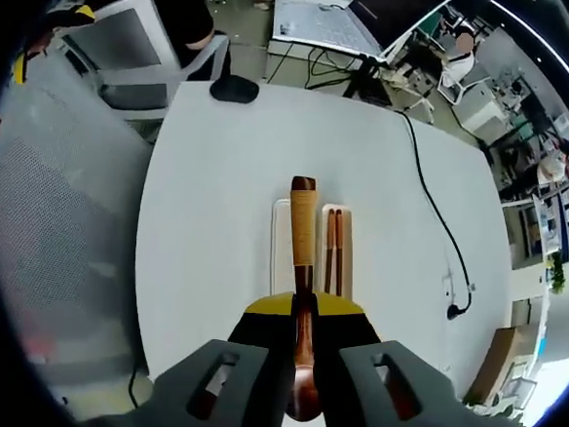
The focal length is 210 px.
The dark wooden utensil @ (302, 230) lies at roughly 5 inches from the camera.
The camera's distance to point (244, 57) is greater than its distance to the shallow white cutlery case @ (281, 236) by 47 inches.
The direct distance between the white table @ (211, 218) and the dark wooden utensil @ (302, 230) works out to 8 inches.
In the comparison between the white table @ (211, 218) and point (335, 90), the closer to the camera is the white table @ (211, 218).
The camera sees point (399, 240) at a depth of 14 inches.
In the real scene, the shallow white cutlery case @ (281, 236) and point (244, 57) are separated by 77 inches, point to point.
Seen from the camera, of point (322, 194) and point (451, 190) the further one is point (451, 190).
Point (399, 240) lies at a distance from point (322, 194) of about 7 inches.
